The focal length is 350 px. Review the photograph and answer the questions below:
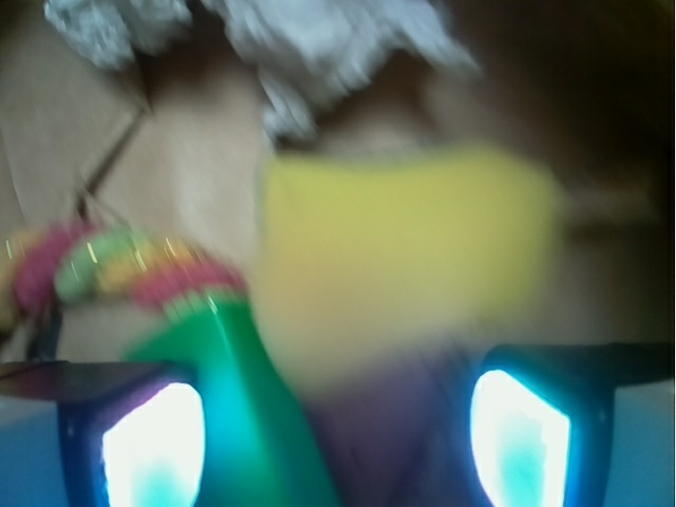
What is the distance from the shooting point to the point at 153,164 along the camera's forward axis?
0.275 ft

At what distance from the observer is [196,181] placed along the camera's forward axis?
0.274ft

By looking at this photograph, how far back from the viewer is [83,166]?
8.4cm

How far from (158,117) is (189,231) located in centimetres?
3.0

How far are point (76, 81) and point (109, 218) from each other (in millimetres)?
39

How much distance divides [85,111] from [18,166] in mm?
23

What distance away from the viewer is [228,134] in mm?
84

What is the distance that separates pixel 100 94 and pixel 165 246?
0.045m

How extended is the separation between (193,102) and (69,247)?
1.77 inches

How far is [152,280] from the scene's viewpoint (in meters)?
0.076

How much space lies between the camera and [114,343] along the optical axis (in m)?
0.081

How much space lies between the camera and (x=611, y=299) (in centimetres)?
7.5

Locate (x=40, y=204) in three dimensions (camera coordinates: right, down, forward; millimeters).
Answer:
(-71, -14, 83)

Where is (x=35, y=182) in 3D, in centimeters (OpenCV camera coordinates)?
(-7.4, -2.0, 8.4)

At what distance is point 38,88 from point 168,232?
2.23 inches

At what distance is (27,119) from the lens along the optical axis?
0.085 meters

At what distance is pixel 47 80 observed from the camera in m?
0.086

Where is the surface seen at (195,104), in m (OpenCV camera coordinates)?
(-0.031, -0.038, 0.085)
